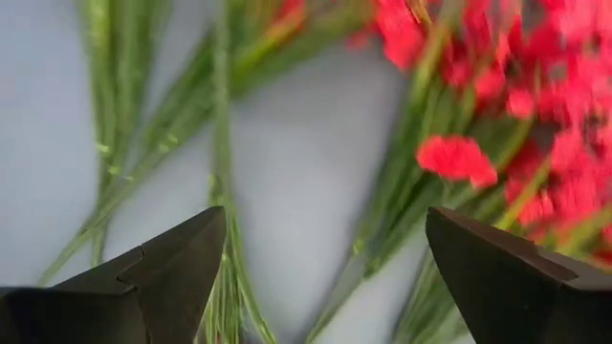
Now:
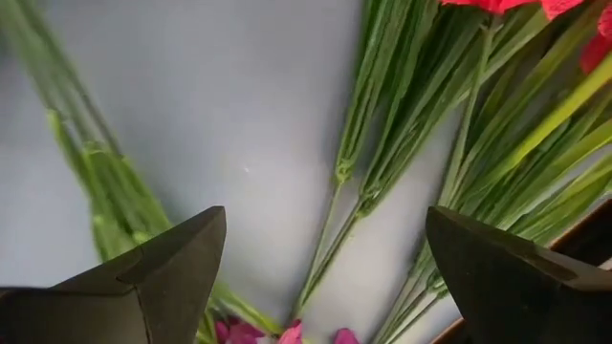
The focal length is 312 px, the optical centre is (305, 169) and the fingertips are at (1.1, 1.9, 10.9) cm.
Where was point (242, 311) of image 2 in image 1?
[265, 336]
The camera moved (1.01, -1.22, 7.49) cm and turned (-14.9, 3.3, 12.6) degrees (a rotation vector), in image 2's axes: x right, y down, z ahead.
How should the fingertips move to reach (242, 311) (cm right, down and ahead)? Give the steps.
Same point in image 1: (265, 336)
Lens distortion: small
Corrected for the turn = (265, 336) rotated by (14.9, -3.3, -12.6) degrees = (277, 250)
Parallax in y = 250 − 311 = -61 px
Pixels from centre = 250 − 169 = 81 px
Depth = (focal length × move down − pixels from centre × move ahead) ÷ parallax = (312 × (-1.22) − 81 × 7.49) ÷ (-61) = (-380.64 − 606.69) ÷ (-61) = -987.33 ÷ (-61) = 16.2 cm
Right of the camera = (x − centre x) × depth ÷ focal length = (242 − 305) × 16.2 ÷ 312 = -3.3 cm
Down from the camera = (y − centre y) × depth ÷ focal length = (311 − 169) × 16.2 ÷ 312 = 7.4 cm
Offset = (right, down, depth) − fingertips = (-3.3, 7.4, 16.2) − (1.1, 1.9, 10.9) = (-4.4, 5.5, 5.3) cm
Between the fingers? no
